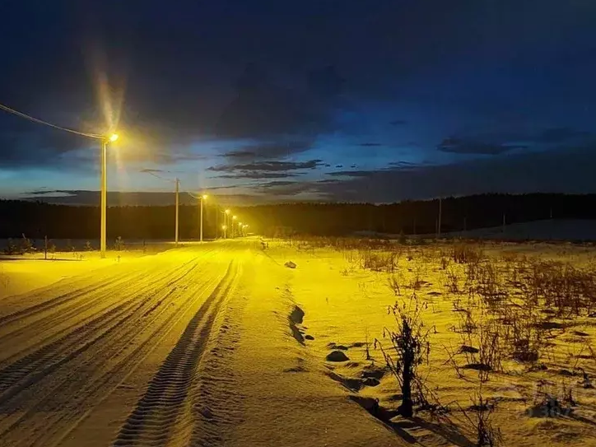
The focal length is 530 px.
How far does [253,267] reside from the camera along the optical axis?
24.2 m

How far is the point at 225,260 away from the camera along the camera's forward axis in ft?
94.9

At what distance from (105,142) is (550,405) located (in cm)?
2708

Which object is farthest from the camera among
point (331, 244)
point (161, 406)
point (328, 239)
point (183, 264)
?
point (328, 239)

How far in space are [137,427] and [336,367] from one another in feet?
10.4

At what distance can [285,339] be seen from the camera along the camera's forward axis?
28.6 feet

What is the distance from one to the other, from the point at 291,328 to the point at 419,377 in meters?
4.16

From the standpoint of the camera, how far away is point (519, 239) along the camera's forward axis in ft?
207

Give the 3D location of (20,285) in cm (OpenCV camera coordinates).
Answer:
(-781, 175, 1508)

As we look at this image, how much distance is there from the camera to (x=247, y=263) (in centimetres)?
2725

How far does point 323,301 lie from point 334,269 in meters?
9.71

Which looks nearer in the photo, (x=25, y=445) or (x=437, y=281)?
(x=25, y=445)

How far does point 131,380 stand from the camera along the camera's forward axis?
239 inches

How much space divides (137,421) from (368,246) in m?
36.0

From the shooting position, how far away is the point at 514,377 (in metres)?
6.27

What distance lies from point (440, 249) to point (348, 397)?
30767mm

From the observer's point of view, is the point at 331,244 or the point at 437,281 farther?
the point at 331,244

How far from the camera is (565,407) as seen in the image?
5128 millimetres

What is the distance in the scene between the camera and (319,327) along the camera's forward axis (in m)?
10.5

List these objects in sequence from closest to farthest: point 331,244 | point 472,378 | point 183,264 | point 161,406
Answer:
1. point 161,406
2. point 472,378
3. point 183,264
4. point 331,244

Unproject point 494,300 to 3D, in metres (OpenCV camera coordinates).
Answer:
(4.54, 1.79, 12.33)

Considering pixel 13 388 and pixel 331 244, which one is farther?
pixel 331 244

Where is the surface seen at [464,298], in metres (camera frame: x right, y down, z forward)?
(4.14, 1.86, 13.24)
